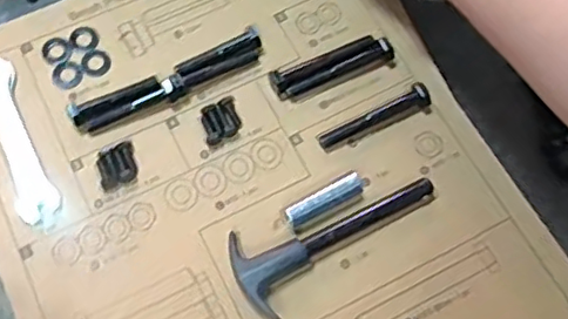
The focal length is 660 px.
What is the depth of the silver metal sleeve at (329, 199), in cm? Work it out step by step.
Opposite edges: (287, 223), (365, 180)
Physical span: about 5.4 cm
Span in the image = sqrt((365 - 287)^2 + (223 - 180)^2) = 89 px
Depth = focal length * physical span / span in the image = 660 * 5.4 / 89 = 40.0 cm
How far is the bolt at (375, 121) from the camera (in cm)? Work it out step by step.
Opposite edges: (320, 146), (429, 92)
Physical span: about 7.7 cm
Span in the image = sqrt((429 - 320)^2 + (146 - 92)^2) = 122 px
Depth = focal length * physical span / span in the image = 660 * 7.7 / 122 = 41.7 cm
